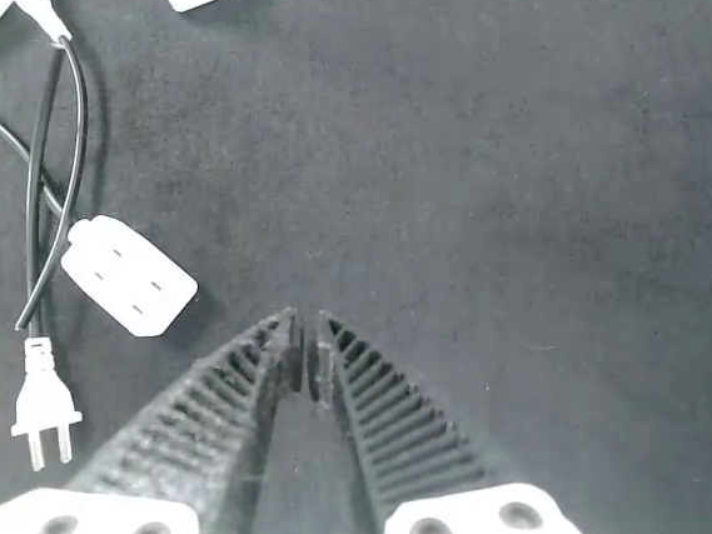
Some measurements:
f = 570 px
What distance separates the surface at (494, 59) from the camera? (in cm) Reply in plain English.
About 24.8 cm.
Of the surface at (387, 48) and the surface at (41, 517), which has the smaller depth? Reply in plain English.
That's the surface at (41, 517).
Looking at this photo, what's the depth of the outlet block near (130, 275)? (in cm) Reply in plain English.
22.4 cm from the camera.
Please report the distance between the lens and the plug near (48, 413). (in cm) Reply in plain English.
Roughly 22.5 cm.
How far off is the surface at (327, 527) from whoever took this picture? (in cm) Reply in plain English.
About 23.2 cm from the camera.
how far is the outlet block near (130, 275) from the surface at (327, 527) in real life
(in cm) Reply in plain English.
approx 12.8 cm
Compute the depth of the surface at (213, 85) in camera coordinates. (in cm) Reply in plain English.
Maybe 25.1 cm.
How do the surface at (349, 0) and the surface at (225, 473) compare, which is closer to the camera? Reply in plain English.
The surface at (225, 473) sits closer.
